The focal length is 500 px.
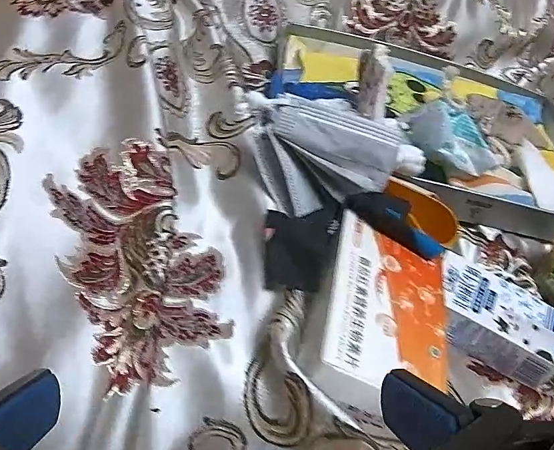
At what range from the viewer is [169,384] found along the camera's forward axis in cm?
23.4

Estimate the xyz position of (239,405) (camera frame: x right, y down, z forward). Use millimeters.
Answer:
(-17, 88, 232)

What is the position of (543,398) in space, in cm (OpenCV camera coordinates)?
(18.5, 11.4, 29.2)

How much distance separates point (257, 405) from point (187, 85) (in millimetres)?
288

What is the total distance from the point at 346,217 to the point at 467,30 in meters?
0.46

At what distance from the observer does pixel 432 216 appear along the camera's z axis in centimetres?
34.4

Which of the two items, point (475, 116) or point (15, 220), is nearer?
point (15, 220)

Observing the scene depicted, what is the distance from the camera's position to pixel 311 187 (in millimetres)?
325

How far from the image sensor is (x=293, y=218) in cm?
29.4

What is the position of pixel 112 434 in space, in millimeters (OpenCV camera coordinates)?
(-65, 84, 179)

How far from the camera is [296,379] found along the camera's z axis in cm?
21.5

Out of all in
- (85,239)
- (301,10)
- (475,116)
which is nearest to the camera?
(85,239)

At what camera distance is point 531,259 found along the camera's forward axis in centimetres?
37.0

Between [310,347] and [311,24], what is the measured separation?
426mm

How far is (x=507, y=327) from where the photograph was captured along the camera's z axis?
30.5 centimetres

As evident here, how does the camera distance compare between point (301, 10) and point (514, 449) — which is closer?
point (514, 449)

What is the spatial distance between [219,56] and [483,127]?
243 mm

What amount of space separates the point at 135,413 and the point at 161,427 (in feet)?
0.10

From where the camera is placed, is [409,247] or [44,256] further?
[409,247]

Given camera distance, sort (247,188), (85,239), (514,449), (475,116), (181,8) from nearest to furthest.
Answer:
(514,449) < (85,239) < (247,188) < (475,116) < (181,8)

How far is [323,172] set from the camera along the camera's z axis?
32.2 centimetres

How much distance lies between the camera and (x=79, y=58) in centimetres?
32.4

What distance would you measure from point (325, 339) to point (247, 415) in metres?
0.05
